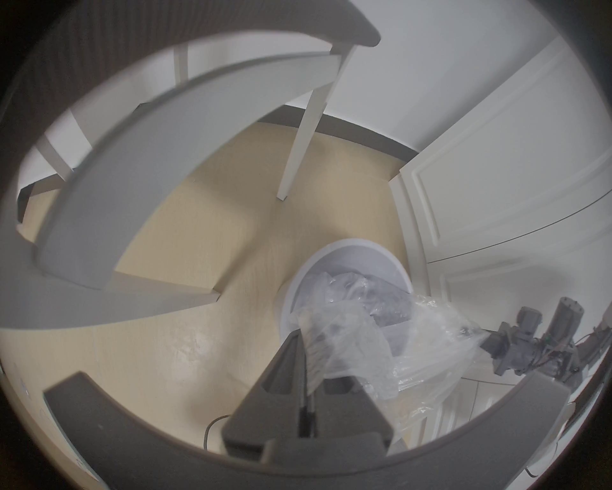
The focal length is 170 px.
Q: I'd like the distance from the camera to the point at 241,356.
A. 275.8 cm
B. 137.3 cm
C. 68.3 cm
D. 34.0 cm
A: D
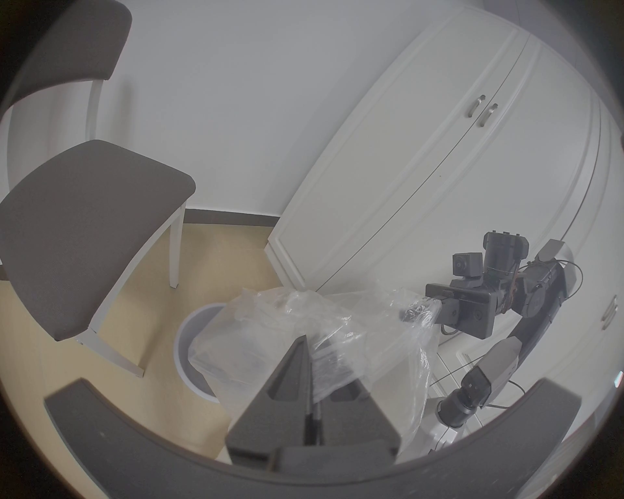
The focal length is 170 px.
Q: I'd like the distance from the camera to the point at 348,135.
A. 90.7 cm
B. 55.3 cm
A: B
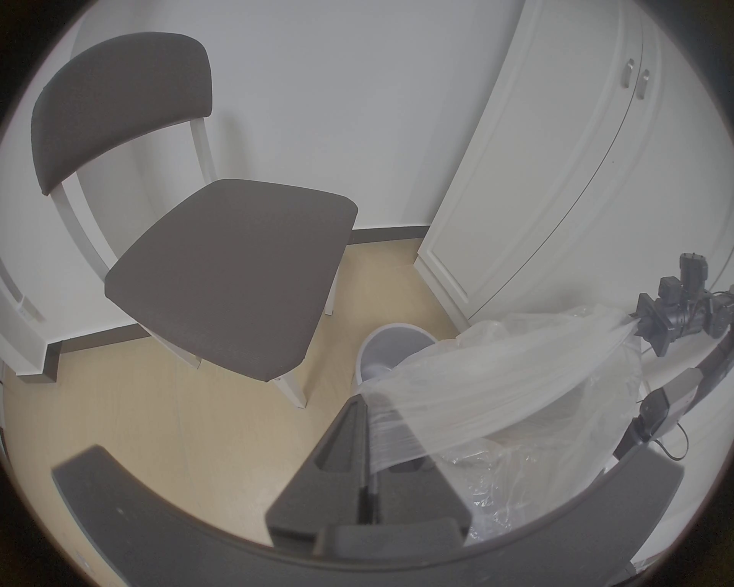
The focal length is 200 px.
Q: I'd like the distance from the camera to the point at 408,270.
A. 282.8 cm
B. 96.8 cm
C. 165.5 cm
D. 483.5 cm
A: B
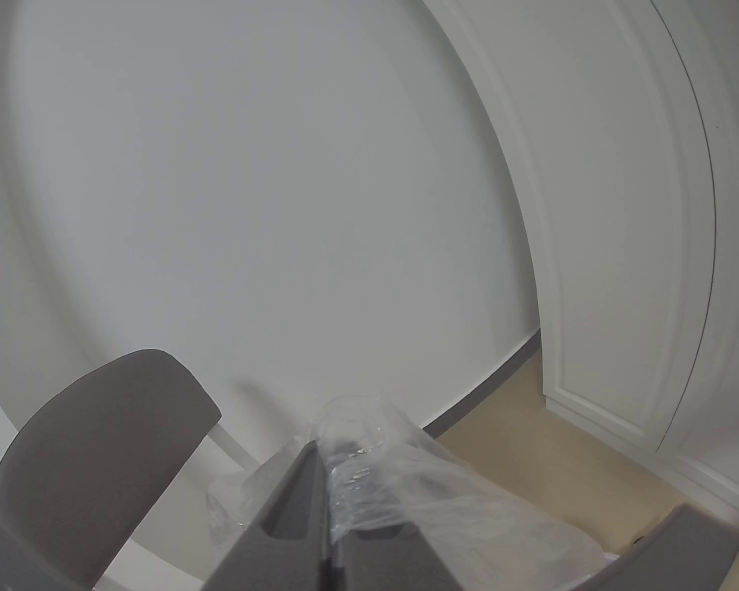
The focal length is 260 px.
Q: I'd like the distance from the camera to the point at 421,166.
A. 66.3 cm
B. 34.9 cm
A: A
